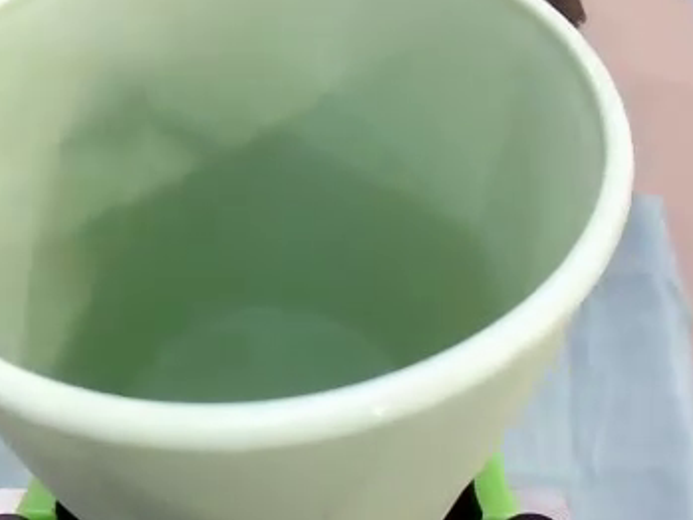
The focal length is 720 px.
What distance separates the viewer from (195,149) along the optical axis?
12.3 centimetres

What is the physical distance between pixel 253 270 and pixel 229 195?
0.064 ft

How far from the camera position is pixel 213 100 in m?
0.117

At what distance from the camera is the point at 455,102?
106 millimetres

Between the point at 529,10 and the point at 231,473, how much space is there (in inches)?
2.60

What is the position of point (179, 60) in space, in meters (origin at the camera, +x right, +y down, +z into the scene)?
(-0.026, -0.032, 0.111)

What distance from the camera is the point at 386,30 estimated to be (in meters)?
0.106

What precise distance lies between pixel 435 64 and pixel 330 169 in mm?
30

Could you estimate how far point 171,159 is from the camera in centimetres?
12.2

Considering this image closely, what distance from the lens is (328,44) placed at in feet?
0.366

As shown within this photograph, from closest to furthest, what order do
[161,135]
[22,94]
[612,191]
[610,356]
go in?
[612,191] → [22,94] → [161,135] → [610,356]

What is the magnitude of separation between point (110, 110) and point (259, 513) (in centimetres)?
7.3

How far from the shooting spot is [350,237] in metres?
0.135

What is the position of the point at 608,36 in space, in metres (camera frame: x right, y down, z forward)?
(0.237, -0.194, 0.592)

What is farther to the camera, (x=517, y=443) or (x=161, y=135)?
(x=517, y=443)

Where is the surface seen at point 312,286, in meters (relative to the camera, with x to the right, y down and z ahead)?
(-0.007, 0.005, 0.146)

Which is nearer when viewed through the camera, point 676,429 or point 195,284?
point 195,284

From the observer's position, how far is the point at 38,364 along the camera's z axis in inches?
4.28

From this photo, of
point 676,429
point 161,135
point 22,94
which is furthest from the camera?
point 676,429

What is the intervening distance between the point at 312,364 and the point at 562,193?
7.7 cm

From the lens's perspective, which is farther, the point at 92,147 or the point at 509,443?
the point at 509,443

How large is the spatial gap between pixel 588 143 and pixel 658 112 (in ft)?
1.627

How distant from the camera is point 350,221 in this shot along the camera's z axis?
0.133 metres
